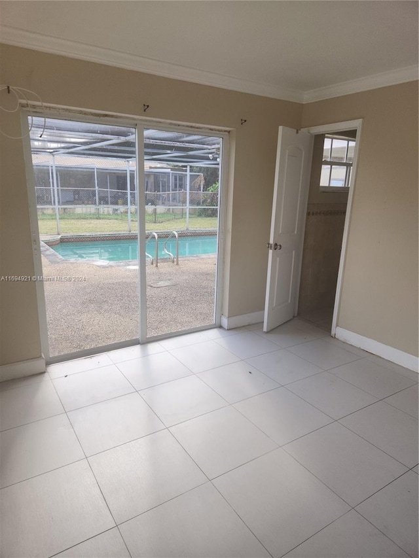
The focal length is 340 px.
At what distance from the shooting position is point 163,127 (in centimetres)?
290

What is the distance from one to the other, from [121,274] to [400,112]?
4.11 meters

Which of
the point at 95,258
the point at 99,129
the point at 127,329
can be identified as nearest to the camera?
the point at 99,129

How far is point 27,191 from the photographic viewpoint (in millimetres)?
2398

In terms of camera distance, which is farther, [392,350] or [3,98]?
[392,350]

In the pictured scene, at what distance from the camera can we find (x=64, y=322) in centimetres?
374

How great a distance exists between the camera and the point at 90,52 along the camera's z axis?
2336mm

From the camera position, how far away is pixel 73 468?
1.80 metres

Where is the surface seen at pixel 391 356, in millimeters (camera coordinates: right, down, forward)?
(1619, 686, 3021)

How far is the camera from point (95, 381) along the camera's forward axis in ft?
8.48

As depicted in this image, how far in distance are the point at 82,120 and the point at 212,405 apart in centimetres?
230

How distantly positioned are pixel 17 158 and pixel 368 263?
2.94 m

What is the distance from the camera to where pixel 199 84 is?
2857 mm

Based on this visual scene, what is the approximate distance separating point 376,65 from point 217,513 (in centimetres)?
311

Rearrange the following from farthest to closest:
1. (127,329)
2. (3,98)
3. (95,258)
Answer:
1. (95,258)
2. (127,329)
3. (3,98)

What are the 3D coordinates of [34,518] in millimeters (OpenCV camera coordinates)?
(-784, 1073, 1524)

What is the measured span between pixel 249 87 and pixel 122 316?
273cm

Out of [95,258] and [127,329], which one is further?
[95,258]

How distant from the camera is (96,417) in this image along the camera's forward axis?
7.19 feet

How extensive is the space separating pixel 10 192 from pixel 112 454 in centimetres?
182

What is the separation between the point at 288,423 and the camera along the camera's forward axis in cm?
219

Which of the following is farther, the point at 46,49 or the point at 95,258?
the point at 95,258

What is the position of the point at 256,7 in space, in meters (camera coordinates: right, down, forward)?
(0.25, -1.41, 1.76)
